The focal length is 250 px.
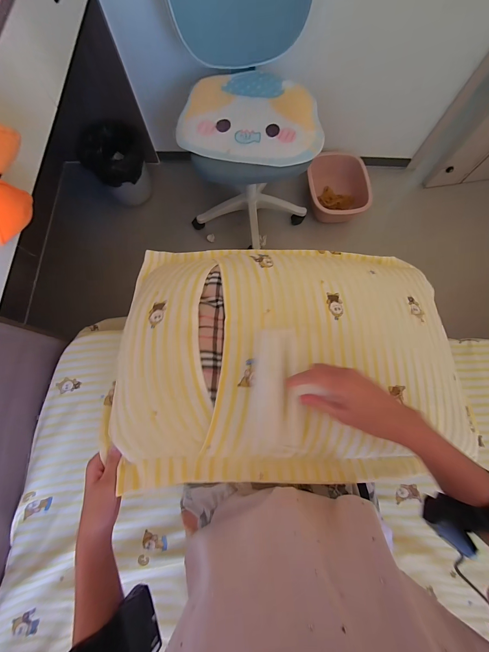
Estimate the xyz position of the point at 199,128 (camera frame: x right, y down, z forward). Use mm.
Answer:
(-144, -630, 788)

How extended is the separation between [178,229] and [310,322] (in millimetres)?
1021

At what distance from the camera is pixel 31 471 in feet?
1.664

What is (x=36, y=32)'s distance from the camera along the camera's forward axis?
1.729 ft

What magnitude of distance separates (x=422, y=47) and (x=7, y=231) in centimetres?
158.5

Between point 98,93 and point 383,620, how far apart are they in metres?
1.474

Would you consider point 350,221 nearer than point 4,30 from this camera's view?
No

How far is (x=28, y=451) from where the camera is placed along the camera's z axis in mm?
526

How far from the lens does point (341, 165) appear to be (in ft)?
4.076

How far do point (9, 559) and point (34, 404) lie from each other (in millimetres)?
285

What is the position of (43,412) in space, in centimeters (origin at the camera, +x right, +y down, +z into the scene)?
(-43.9, 18.7, 55.4)

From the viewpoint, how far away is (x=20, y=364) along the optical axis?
0.505 m

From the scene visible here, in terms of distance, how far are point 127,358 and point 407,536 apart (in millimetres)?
661

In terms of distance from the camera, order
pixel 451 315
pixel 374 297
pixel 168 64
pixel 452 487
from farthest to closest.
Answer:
1. pixel 451 315
2. pixel 168 64
3. pixel 374 297
4. pixel 452 487

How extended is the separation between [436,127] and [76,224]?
5.661ft

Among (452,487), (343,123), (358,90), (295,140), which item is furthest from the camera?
(343,123)

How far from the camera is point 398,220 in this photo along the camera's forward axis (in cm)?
144.4

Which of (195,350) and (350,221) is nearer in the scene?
(195,350)

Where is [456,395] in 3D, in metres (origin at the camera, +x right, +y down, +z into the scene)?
(0.376, 0.121, 0.437)

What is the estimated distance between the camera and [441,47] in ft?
3.123

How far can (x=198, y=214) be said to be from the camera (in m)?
1.190

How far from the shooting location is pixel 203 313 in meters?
0.426
